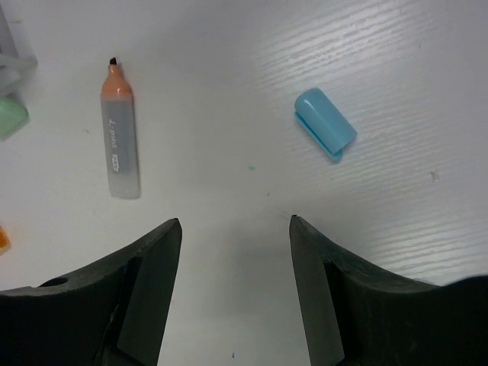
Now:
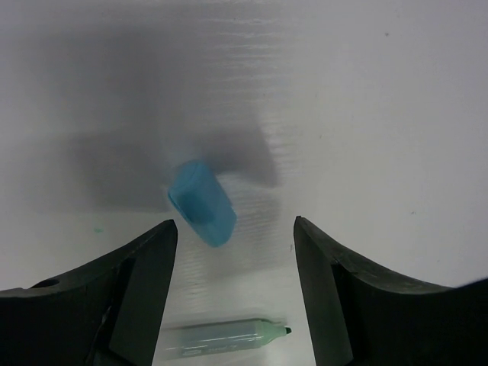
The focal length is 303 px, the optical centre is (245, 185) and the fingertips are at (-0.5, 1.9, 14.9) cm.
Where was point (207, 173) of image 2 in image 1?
[319, 98]
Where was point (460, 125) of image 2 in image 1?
out of view
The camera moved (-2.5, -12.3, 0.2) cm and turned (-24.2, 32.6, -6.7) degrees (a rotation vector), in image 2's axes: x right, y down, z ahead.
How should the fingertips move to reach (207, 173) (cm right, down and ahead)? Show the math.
In image 1: (319, 98)
Lens distortion: small
Corrected for the turn = (319, 98) rotated by (24.2, -32.6, 6.7) degrees = (157, -76)
Disparity in y = -76 − 173 = -249 px
Pixels from centre = -76 − 185 = -261 px
Depth = (focal length × move down − pixels from centre × move ahead) ÷ disparity = (303 × (-12.3) − (-261) × 0.2) ÷ (-249) = (-3726.9 − (-52.2)) ÷ (-249) = -3674.7 ÷ (-249) = 14.8 cm
Right of the camera = (x − centre x) × depth ÷ focal length = (207 − 245) × 14.8 ÷ 303 = -1.9 cm
Down from the camera = (y − centre y) × depth ÷ focal length = (173 − 185) × 14.8 ÷ 303 = -0.6 cm
From the fingertips = (right, down, depth) − fingertips = (-1.9, -0.6, 14.8) − (-0.5, 1.9, 14.9) = (-1.4, -2.5, -0.1) cm
Is that point where the fingertips would close? no
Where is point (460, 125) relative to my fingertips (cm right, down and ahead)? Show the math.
In image 1: out of view, so can't triangulate
Depth ≈ 17.5 cm
Right of the camera ≈ 12.7 cm
Down from the camera ≈ -3.5 cm
From the fingertips = (right, down, depth) − fingertips = (12.7, -3.5, 17.5) − (-0.5, 1.9, 14.9) = (13.2, -5.4, 2.6) cm
Is that point where the fingertips would close? no
